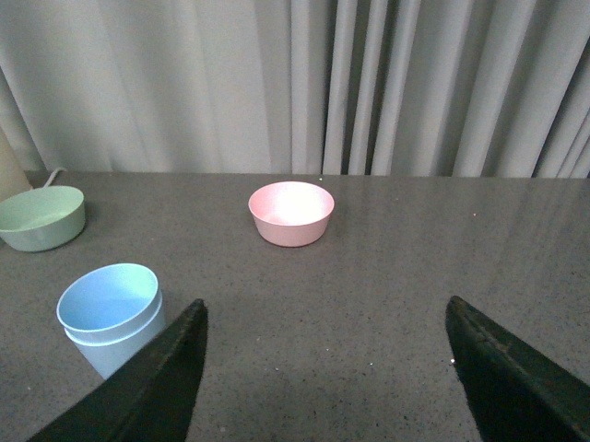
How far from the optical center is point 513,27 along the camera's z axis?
538 mm

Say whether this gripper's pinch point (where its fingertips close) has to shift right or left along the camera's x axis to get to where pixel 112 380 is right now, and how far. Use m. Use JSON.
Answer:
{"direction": "left", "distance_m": 0.042}

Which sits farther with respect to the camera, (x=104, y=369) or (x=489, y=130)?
(x=489, y=130)

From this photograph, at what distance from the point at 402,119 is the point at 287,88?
0.684 ft

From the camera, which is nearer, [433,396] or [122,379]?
[122,379]

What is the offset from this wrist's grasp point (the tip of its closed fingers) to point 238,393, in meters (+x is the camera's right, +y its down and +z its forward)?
(-0.058, 0.127, 0.224)

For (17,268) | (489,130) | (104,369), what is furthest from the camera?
(489,130)

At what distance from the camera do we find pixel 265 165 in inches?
28.02

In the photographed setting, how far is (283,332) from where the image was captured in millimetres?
382

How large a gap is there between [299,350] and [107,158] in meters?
0.58

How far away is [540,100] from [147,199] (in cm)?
67.9

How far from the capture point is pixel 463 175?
70.9 cm

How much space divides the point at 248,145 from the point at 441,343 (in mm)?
480

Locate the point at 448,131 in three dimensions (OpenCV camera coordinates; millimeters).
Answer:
(285, -175, 679)

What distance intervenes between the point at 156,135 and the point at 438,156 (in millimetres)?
533

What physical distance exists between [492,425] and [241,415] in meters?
0.27

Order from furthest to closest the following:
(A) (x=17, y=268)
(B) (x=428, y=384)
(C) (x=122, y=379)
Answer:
(A) (x=17, y=268) → (B) (x=428, y=384) → (C) (x=122, y=379)

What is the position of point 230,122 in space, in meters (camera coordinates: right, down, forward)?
(-0.118, -0.187, 0.663)

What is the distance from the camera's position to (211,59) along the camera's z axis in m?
0.60

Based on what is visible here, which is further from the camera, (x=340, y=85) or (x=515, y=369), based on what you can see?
(x=340, y=85)

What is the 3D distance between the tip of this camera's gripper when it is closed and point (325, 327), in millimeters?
301

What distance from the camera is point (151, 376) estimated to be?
0.07 metres

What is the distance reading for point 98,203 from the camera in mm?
620

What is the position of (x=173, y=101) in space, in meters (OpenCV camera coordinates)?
(-0.217, -0.221, 0.653)

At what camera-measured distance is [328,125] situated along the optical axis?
0.65 metres

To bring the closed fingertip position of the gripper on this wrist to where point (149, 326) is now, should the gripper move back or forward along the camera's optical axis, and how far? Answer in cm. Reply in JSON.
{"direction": "forward", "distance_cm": 19.8}

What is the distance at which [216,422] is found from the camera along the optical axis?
0.30 m
